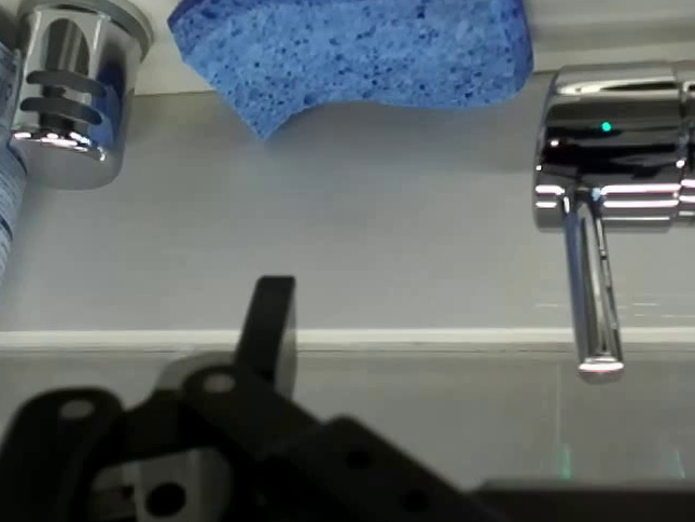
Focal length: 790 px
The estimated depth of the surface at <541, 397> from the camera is 27 centimeters.
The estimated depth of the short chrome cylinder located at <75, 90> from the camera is 26 centimeters.
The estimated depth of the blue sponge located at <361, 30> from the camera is 25 centimeters.
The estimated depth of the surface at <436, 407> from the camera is 27 centimeters.
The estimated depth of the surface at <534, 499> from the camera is 9 centimeters.
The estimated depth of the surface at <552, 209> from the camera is 21 centimeters.
